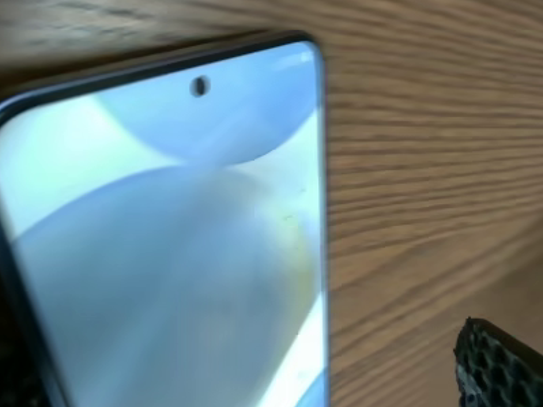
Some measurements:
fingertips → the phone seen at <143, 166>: 4 cm
